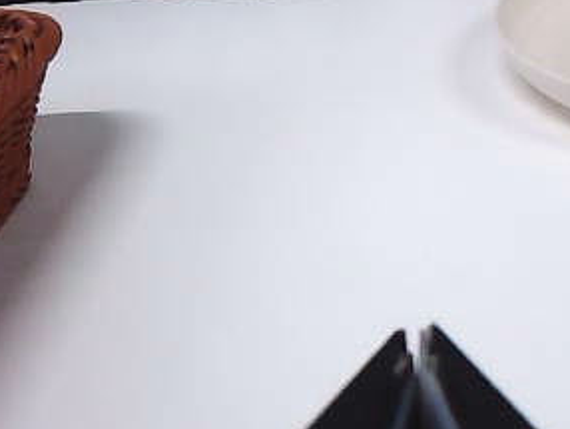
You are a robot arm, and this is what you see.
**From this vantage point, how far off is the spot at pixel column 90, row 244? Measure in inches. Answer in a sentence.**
Along the camera's viewing axis, the spot at pixel column 90, row 244 is 14.6 inches out.

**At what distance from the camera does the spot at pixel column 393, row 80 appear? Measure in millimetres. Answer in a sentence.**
The spot at pixel column 393, row 80 appears at a camera distance of 445 millimetres.

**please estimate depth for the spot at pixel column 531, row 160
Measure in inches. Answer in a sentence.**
From the viewpoint of this photo, the spot at pixel column 531, row 160 is 14.2 inches away.

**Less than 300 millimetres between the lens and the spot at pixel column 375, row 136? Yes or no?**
No.

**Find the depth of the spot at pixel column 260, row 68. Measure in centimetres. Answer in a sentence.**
The z-distance from the camera to the spot at pixel column 260, row 68 is 48.4 centimetres.

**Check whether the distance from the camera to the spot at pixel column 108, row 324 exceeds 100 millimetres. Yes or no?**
Yes.

